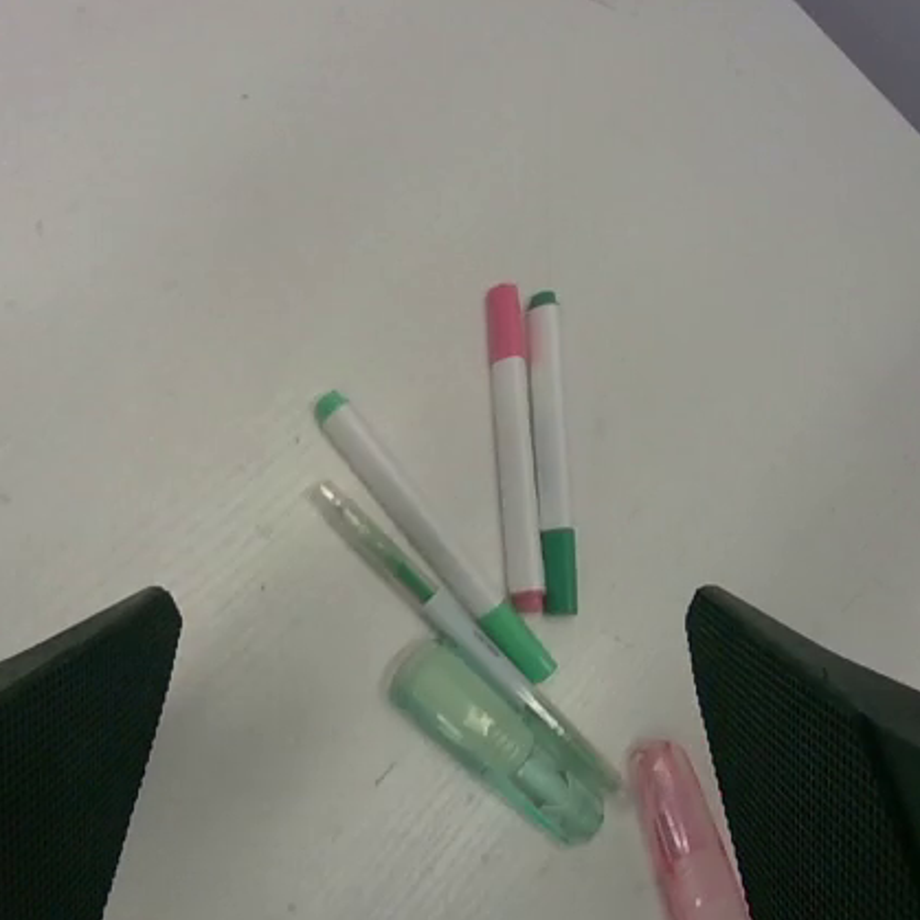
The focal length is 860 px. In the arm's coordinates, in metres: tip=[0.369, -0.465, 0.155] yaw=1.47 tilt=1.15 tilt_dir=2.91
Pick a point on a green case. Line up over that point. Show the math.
Green case: pixel (499, 741)
Spot straight below the gripper: (319, 700)
Error right in the picture ≈ 0.058 m
Error up in the picture ≈ -0.012 m
Picture right, in the arm's axes = (cos(yaw), sin(yaw)) = (cos(1.47), sin(1.47)) = (0.101, 0.995)
Picture up, in the arm's axes = (-sin(yaw), cos(yaw)) = (-0.995, 0.101)
Move = error right · picture right + error up · picture up = 0.058 · (0.101, 0.995) + (-0.012) · (-0.995, 0.101) = (0.018, 0.056) m
Goal = tip + move = (0.369, -0.465) + (0.018, 0.056) = (0.387, -0.409) m
Length of the move = √(0.018² + 0.056²) = 0.059 m
Already lined up (within 0.02 m)? 0.059 ≥ 0.02, so no
